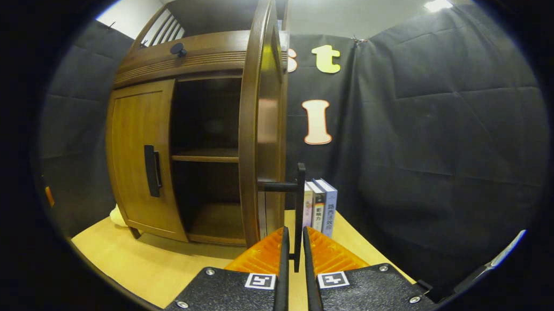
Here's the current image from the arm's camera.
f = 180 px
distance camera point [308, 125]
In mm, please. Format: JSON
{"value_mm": 1045}
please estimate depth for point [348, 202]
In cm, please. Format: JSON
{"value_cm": 94.4}
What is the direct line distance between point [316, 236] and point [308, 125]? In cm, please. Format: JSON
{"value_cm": 98.6}
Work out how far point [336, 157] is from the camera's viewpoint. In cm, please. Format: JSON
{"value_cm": 106.7}
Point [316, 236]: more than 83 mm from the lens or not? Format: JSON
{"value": true}
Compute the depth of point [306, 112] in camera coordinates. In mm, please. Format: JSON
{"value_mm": 1035}
